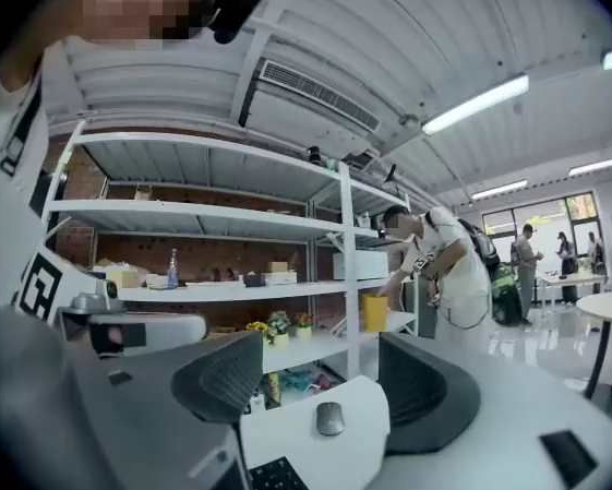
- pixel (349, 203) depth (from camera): 1.25 m
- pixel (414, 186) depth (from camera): 2.43 m
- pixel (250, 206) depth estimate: 1.55 m
